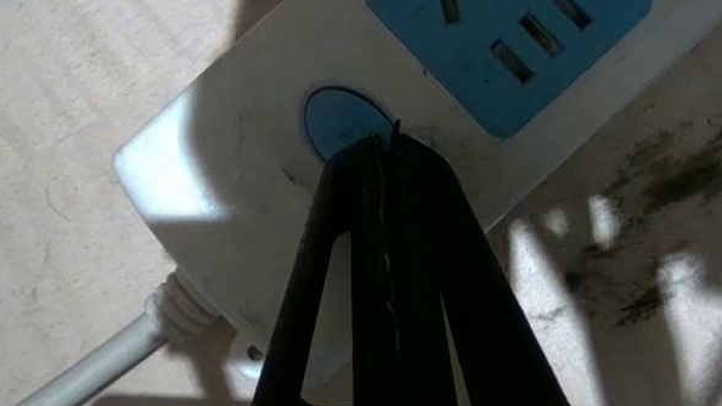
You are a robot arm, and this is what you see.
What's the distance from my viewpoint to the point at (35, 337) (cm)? 19.4 centimetres
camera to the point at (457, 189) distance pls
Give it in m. 0.122 metres
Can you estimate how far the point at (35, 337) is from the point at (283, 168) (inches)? 3.6 inches
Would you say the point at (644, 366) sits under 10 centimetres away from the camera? no
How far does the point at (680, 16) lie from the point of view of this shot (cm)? 14.5 centimetres
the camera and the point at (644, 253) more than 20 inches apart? no
